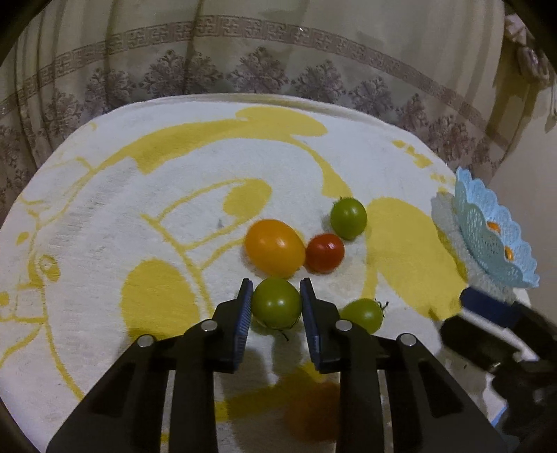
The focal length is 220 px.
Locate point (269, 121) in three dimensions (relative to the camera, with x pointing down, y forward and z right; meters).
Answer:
(-0.165, 0.310, -0.013)

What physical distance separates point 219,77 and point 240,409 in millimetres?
523

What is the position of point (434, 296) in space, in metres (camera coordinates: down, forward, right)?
(0.065, 0.154, 0.147)

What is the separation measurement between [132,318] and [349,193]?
233mm

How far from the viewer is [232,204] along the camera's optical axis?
18.7 centimetres

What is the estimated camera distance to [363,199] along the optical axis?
225 mm

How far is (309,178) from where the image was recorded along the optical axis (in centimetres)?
23.1

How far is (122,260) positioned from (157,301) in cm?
4.5

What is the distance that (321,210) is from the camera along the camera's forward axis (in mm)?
201

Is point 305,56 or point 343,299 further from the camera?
point 305,56

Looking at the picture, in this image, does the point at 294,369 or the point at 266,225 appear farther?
the point at 266,225

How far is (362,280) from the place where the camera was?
0.158m

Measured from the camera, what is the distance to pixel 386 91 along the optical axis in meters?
0.444

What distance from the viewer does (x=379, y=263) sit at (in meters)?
0.172

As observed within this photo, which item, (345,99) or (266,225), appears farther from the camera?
(345,99)

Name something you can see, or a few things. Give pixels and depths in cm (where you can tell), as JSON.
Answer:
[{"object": "green tomato", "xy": [276, 303], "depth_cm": 10.4}, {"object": "basket", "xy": [494, 229]}, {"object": "orange tomato", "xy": [274, 248], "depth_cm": 13.3}, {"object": "red tomato", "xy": [324, 253], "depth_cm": 14.7}, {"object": "patterned curtain", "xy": [243, 51], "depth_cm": 33.9}]

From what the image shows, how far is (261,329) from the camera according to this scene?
12.2cm

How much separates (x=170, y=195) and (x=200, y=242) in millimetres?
60
